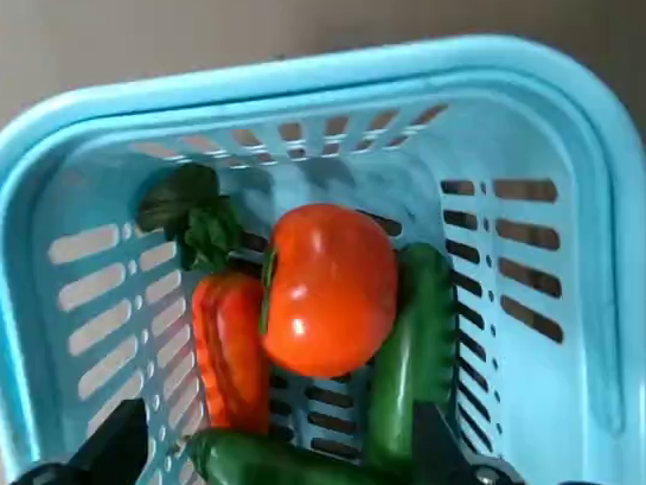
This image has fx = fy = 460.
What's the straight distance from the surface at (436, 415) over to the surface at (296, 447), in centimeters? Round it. approximately 15 cm
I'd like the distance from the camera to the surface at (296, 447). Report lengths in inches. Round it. approximately 10 in
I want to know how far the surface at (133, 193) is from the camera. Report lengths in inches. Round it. approximately 8 in
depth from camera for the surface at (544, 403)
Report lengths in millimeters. approximately 180 mm
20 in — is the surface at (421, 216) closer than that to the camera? yes
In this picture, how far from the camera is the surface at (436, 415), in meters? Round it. approximately 0.13 m
